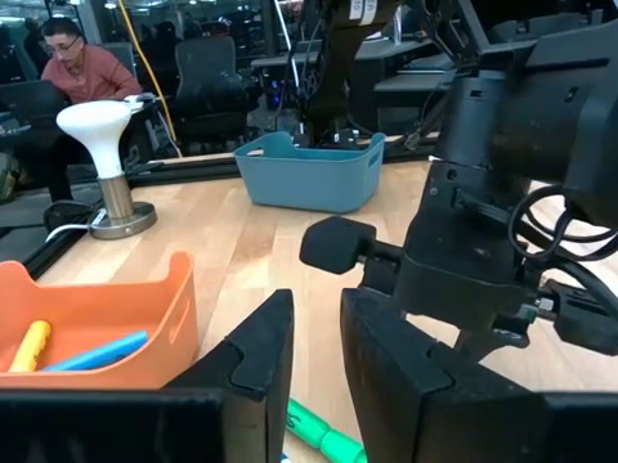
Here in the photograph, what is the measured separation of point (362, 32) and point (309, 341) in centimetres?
35.3

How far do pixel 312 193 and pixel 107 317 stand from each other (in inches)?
12.24

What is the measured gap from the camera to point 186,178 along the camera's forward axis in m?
0.780

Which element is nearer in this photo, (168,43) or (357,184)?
(357,184)

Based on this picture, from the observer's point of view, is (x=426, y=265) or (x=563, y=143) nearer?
(x=563, y=143)

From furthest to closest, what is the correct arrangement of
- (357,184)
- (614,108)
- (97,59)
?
(97,59) → (357,184) → (614,108)

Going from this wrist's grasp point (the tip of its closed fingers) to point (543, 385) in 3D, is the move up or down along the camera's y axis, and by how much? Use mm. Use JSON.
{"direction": "down", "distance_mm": 86}

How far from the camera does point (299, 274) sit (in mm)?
451

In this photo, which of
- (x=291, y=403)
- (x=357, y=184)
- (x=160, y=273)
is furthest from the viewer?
(x=357, y=184)

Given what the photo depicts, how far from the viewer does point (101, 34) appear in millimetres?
3101

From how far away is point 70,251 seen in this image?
0.553 m

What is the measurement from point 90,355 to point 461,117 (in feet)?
1.064

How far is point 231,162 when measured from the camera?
2.673ft

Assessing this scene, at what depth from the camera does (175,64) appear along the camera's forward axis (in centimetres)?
317.3

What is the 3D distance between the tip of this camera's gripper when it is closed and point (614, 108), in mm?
124

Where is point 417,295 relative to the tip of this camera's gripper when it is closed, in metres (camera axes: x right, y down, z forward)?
(0.053, 0.013, 0.109)

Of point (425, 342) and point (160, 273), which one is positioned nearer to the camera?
point (425, 342)

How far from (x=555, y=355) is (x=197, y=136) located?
315.1 cm

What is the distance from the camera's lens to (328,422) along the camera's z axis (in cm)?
27.9

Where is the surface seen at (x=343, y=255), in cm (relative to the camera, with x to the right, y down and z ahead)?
(2.1, 1.5, 27.0)

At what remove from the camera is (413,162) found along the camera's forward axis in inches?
29.73

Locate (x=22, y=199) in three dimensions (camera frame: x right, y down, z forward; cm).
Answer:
(-262.7, -29.0, 362.8)

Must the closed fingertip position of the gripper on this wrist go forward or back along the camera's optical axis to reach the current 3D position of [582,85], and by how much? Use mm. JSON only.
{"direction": "forward", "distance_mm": 56}

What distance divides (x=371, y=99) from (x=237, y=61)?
228.1 centimetres

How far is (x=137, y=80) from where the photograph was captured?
8.738ft

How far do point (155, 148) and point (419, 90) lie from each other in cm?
209.3

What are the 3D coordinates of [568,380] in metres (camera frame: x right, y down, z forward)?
(0.180, 0.104, 0.299)
